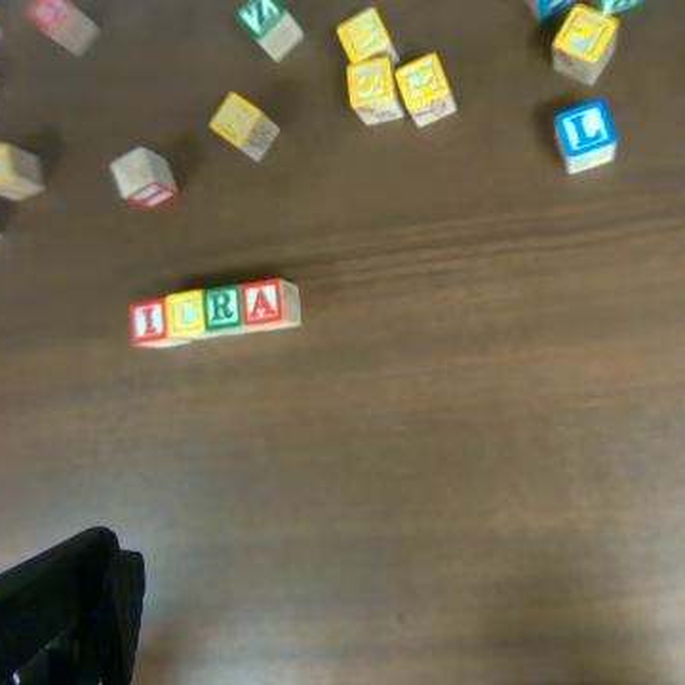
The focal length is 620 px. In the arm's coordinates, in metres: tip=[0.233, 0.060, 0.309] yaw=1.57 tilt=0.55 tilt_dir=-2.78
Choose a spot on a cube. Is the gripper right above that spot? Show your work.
Cube: pixel (587, 134)
Spot straight below the gripper: (534, 433)
Offset right in the picture ~ 0.036 m
Offset up in the picture ~ 0.189 m
Picture right, in the arm's axes = (cos(yaw), sin(yaw)) = (cos(1.57), sin(1.57)) = (0.001, 1.000)
Picture up, in the arm's axes = (-sin(yaw), cos(yaw)) = (-1.000, 0.001)
Move = offset right * picture right + offset up * picture up = 0.036 * (0.001, 1.000) + 0.189 * (-1.000, 0.001) = (-0.189, 0.036) m
New position = tip + move = (0.233, 0.060) + (-0.189, 0.036) = (0.044, 0.096) m
Distance to move = sqrt((-0.189)**2 + 0.036**2) = 0.192 m
Lined up (within 0.02 m)? 0.192 >= 0.02, so no
